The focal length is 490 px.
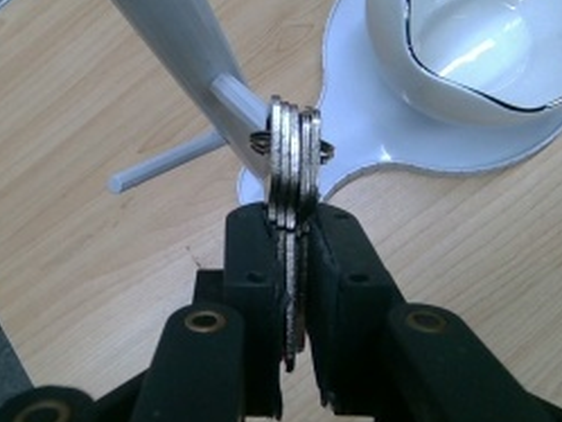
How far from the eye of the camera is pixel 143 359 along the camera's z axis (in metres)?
0.329

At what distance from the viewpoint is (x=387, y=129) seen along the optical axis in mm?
325

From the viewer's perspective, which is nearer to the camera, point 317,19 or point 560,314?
point 560,314

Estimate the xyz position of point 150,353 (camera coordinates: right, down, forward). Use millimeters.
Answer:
(-91, 98, 330)

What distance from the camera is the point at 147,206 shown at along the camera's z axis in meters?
0.348

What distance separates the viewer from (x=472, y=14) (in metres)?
0.327

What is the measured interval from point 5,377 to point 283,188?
1.109 meters

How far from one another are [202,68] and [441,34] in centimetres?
23.7

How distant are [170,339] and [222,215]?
0.899 ft

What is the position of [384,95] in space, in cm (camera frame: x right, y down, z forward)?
(6.7, -7.5, 32.8)

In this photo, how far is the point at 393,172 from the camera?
0.332 m

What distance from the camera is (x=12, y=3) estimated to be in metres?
0.391

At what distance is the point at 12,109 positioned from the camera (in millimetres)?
375

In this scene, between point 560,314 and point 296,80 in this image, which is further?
point 296,80

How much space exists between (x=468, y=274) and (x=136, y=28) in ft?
0.862

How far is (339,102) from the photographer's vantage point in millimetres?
332

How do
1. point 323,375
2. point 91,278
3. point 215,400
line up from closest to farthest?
point 215,400 → point 323,375 → point 91,278

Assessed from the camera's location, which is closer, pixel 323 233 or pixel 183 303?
pixel 323 233

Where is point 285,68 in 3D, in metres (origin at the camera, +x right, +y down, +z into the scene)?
(0.002, -0.102, 0.353)

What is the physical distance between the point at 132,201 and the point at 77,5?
6.76 inches

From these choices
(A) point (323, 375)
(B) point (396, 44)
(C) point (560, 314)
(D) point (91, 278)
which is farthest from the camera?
(D) point (91, 278)

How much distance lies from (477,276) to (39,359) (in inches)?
11.97

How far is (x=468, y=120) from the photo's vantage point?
27.4 centimetres
